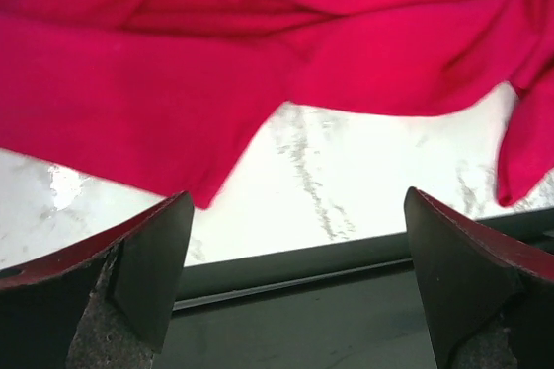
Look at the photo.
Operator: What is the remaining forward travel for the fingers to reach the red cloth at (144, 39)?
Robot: 110 millimeters
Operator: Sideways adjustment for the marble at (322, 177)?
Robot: right: 19 millimeters
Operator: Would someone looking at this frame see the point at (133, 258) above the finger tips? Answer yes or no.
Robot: no
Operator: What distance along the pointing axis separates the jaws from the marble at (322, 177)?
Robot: 99 millimeters
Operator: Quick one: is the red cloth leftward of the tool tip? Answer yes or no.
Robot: yes
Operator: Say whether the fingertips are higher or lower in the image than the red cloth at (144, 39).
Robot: lower
